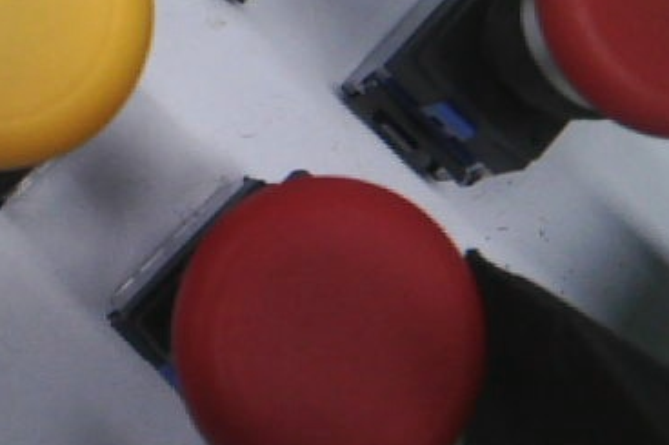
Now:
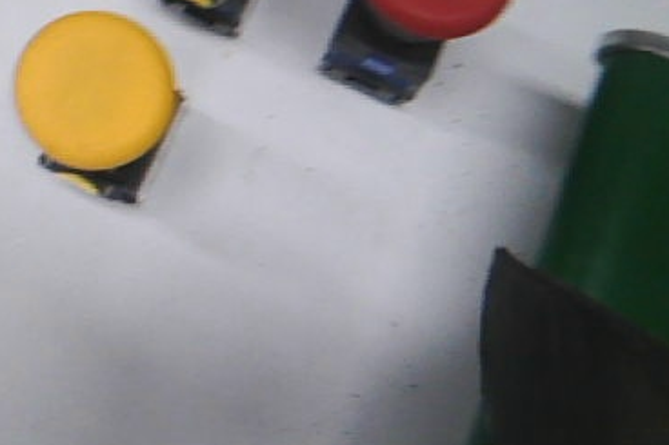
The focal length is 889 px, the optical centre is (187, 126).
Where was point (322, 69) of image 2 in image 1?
[346, 92]
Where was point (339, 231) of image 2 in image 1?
hidden
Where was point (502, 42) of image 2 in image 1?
[605, 143]
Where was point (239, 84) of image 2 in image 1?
[219, 72]
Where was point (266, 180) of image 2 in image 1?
hidden
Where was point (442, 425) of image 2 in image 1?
out of view
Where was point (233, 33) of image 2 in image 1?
out of view
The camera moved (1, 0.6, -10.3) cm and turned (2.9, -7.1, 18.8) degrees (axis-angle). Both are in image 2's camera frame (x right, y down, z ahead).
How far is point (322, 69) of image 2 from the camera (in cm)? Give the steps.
In image 1: (346, 92)
Lens distortion: small
Without the rotation = (346, 92) rotated by (-2.9, 7.1, -18.8) degrees = (448, 67)
Shift in x = 448 - 322 = 126 px
Pixels from centre = 448 - 187 = 261 px
Depth = (focal length * move right - pixels from centre * move ahead) / shift = (889 * 1 - 261 * (-10.3)) / 126 = (889 - (-2688.3)) / 126 = 3577.3 / 126 = 28.4 cm
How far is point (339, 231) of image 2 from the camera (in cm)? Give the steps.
In image 1: hidden, so can't triangulate
Depth ≈ 27.4 cm
